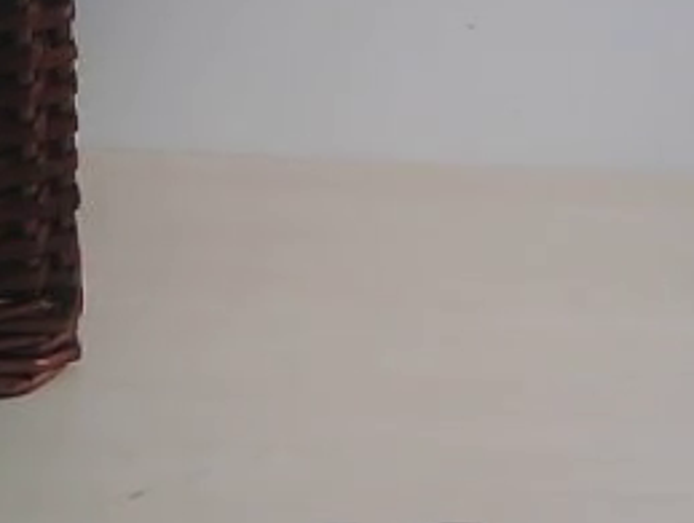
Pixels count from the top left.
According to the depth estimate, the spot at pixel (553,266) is 624 mm from the camera.
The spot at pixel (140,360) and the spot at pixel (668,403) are 211 mm apart.
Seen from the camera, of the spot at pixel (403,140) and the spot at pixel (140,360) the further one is the spot at pixel (403,140).
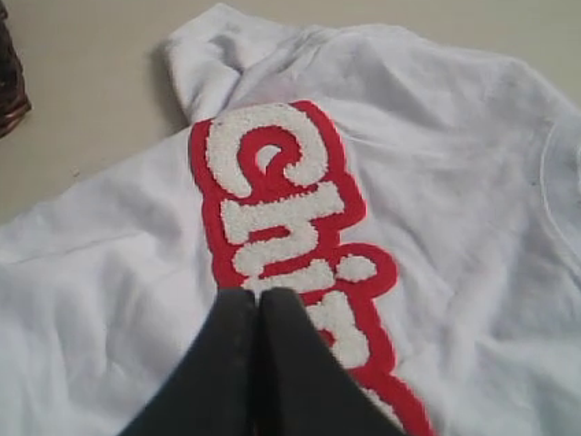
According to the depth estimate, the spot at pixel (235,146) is 406 mm from the camera.
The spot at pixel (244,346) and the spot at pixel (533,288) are 260 mm apart.
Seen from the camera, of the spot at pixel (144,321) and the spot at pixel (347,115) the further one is the spot at pixel (347,115).
